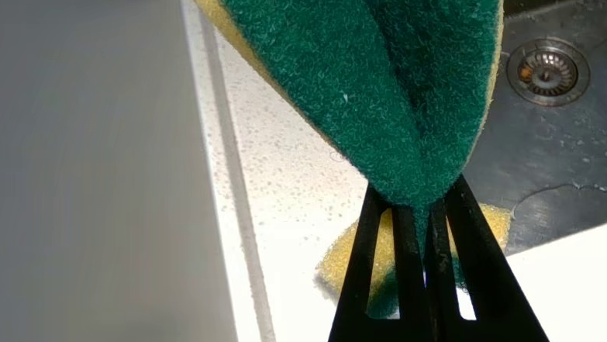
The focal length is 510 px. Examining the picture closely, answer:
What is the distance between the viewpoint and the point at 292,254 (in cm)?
43.5

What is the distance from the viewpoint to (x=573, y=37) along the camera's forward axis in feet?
2.362

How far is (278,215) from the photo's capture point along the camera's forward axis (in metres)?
0.457

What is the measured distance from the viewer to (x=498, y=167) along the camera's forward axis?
65.5cm

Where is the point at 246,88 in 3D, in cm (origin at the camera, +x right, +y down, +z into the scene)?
(-5.6, -8.5, 53.3)

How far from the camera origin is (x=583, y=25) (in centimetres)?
72.7

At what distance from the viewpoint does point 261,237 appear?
45.0cm

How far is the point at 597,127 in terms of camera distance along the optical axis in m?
0.642

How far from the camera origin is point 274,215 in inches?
18.04

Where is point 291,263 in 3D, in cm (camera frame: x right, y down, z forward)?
(-0.9, 7.9, 43.1)

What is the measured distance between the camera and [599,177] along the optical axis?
610mm

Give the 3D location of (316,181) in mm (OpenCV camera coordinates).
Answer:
(14, 10, 469)
